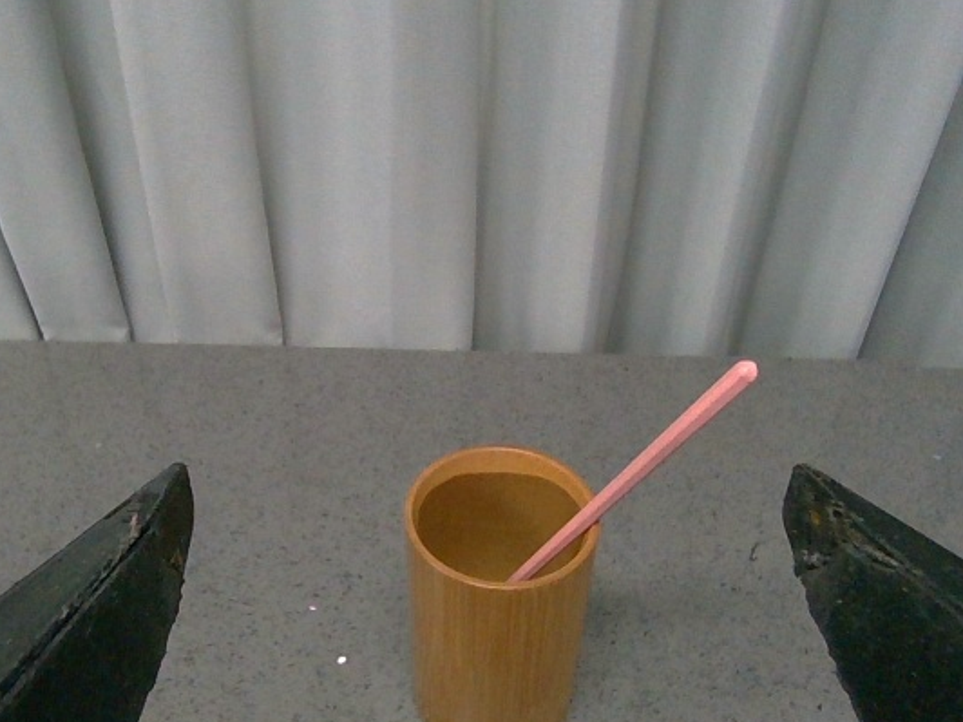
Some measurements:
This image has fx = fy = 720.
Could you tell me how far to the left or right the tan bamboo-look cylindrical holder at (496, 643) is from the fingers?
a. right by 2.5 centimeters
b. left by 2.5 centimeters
a
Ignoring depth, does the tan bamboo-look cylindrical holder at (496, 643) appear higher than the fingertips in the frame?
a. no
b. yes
a
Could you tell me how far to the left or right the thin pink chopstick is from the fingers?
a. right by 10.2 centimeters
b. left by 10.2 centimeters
a
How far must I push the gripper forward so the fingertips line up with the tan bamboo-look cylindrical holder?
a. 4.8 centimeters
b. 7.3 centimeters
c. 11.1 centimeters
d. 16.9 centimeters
c
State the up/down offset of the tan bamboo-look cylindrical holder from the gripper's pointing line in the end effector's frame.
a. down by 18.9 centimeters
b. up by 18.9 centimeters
a
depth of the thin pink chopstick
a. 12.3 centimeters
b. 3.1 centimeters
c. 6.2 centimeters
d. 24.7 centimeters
d
